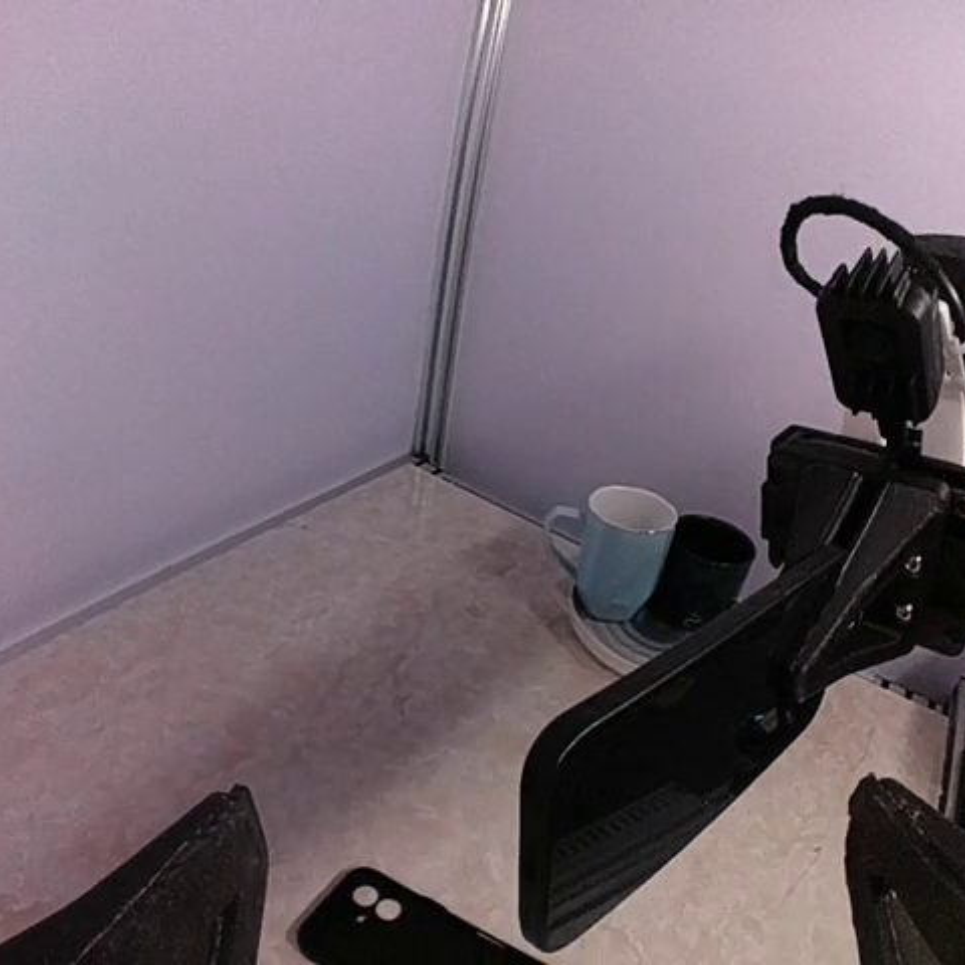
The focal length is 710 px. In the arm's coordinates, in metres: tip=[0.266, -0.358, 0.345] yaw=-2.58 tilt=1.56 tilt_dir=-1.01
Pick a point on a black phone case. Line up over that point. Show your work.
Black phone case: at (342, 933)
Going straight down, the gripper lands: below the picture
Gap right in the picture ≈ -0.065 m
Gap up in the picture ≈ 0.134 m
Picture right, in the arm's axes = (cos(yaw), sin(yaw)) = (cos(-2.58), sin(-2.58)) = (-0.846, -0.533)
Picture up, in the arm's axes = (-sin(yaw), cos(yaw)) = (0.533, -0.846)
Move = gap right × picture right + gap up × picture up = -0.065 × (-0.846, -0.533) + 0.134 × (0.533, -0.846) = (0.126, -0.079) m
Goal = tip + move = (0.266, -0.358) + (0.126, -0.079) = (0.392, -0.437) m
Length of the move = √(0.126² + (-0.079)²) = 0.149 m
Lined up before the move (within 0.02 m)? 0.149 ≥ 0.02, so no
